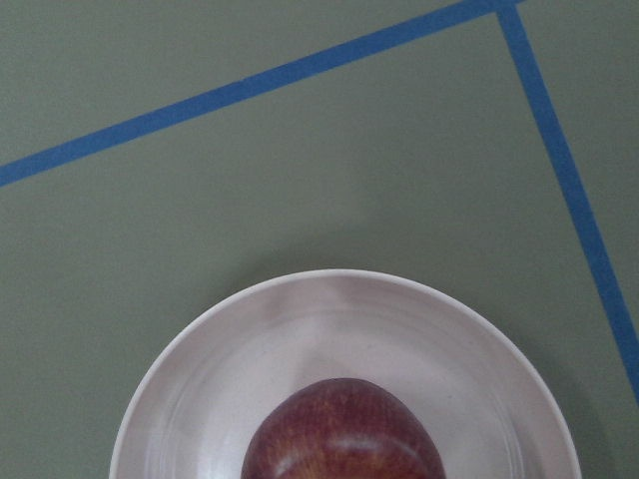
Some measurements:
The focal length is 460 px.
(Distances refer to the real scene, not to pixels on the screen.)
Measure the straight-line distance from the point at <352, 454> to the point at <255, 29>. A rough figure will do. Spell it out.

twenty centimetres

Tell me how far into the scene the point at <369, 265> sits, measured from the camera. A rough figure will do. Spell it out.

twenty-two centimetres

How do the point at <352, 454> and the point at <255, 29> compare, which is closer to the camera?

the point at <352, 454>

